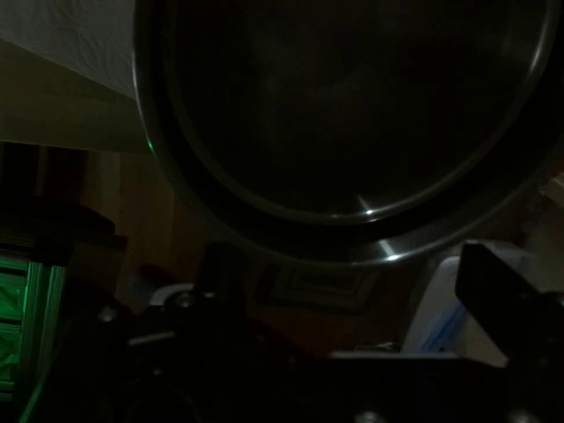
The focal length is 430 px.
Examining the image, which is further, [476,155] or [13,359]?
[13,359]

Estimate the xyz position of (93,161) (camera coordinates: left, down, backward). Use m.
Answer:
(0.580, -0.153, -1.302)

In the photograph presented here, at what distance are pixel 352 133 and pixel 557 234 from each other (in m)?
1.558

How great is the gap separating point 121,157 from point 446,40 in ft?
3.938

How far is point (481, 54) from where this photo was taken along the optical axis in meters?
0.266

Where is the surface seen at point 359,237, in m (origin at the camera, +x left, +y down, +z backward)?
(-0.051, 0.017, -0.287)

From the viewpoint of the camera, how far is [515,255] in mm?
1649

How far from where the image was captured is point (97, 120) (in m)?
0.347

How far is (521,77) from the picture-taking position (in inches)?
10.18

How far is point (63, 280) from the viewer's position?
0.460 m

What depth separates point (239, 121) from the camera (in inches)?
10.31

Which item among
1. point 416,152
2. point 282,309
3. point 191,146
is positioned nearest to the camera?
point 191,146

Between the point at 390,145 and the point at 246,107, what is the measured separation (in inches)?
3.93

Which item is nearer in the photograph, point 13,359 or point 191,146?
point 191,146

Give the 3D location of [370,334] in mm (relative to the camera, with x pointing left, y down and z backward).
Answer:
(-417, 585, -2064)

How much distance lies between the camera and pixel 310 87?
282 mm

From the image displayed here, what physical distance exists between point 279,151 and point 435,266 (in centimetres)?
158.9

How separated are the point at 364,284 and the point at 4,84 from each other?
1.693m

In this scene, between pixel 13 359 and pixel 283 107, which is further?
pixel 13 359

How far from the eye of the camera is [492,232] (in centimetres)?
178.3

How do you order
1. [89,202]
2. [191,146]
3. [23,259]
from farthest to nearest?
[89,202]
[23,259]
[191,146]

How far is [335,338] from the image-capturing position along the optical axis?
2027 mm

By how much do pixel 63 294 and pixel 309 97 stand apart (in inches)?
14.32
